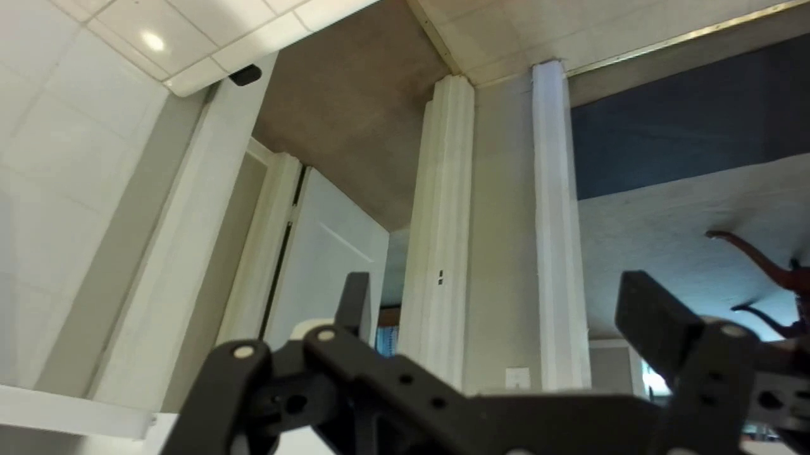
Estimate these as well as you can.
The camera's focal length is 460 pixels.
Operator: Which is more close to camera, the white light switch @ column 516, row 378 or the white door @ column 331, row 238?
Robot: The white light switch.
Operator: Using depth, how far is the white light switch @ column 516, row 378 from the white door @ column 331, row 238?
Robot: 151 cm.
